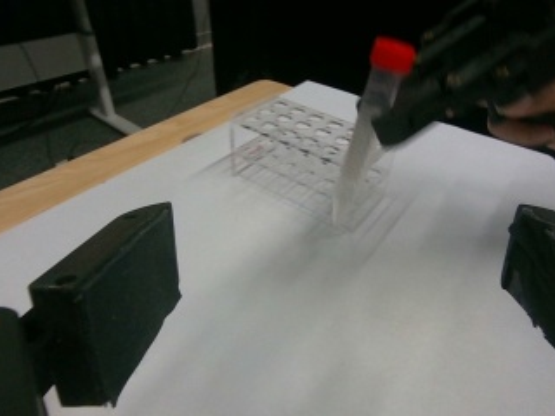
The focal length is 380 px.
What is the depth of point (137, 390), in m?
0.235
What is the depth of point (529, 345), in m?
0.284
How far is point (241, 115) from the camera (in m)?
0.380
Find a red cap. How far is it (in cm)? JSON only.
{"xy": [392, 52], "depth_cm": 19.0}
